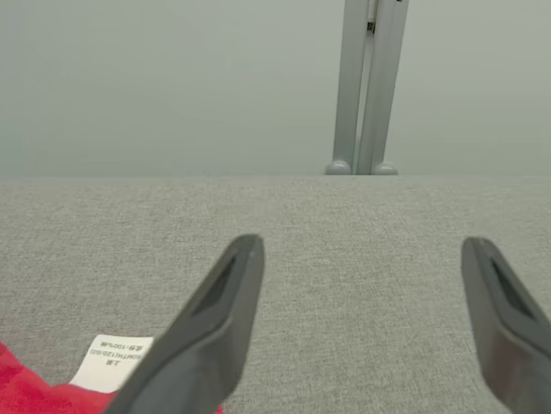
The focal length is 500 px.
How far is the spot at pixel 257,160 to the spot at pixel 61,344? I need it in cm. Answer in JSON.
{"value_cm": 51.9}
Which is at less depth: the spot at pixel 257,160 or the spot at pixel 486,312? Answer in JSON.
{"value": "spot at pixel 486,312"}
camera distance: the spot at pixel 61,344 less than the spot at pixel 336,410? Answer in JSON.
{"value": false}
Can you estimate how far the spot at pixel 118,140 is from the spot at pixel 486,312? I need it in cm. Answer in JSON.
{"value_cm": 68.2}
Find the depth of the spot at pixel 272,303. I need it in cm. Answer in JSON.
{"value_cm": 26.4}
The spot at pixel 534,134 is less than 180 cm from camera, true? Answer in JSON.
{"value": true}
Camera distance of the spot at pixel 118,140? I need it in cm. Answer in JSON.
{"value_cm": 70.9}
